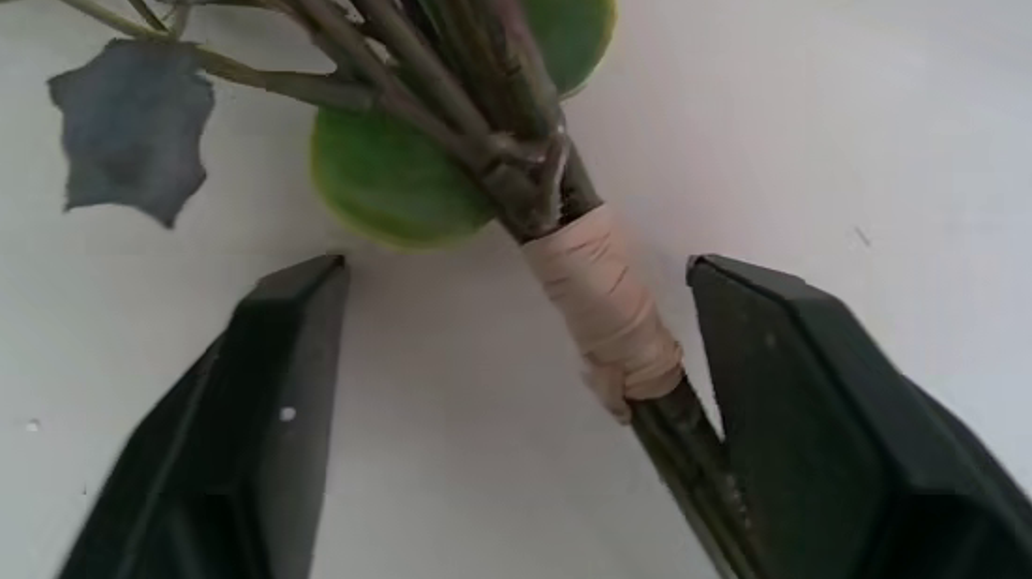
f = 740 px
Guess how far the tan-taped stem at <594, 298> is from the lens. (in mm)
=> The depth is 94 mm.
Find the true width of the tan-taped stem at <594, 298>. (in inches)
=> 0.5 in or so.
